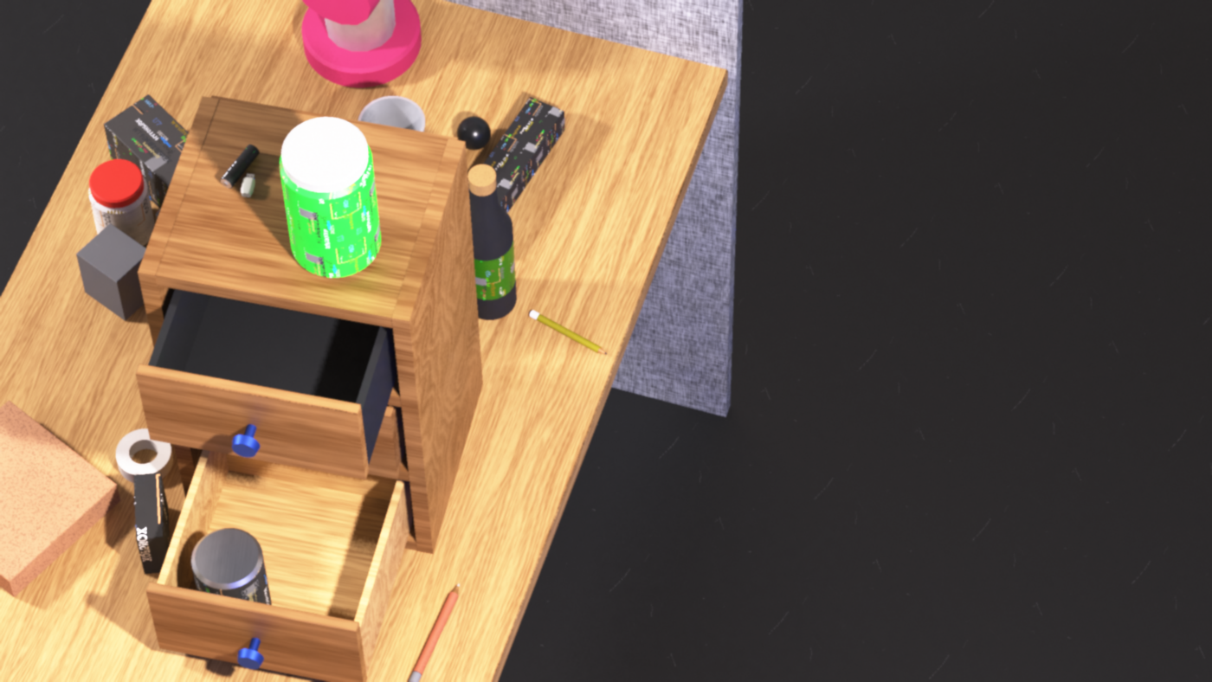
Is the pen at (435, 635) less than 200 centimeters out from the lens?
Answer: No.
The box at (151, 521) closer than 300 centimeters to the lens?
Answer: No.
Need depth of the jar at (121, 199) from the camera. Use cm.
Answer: 393 centimeters.
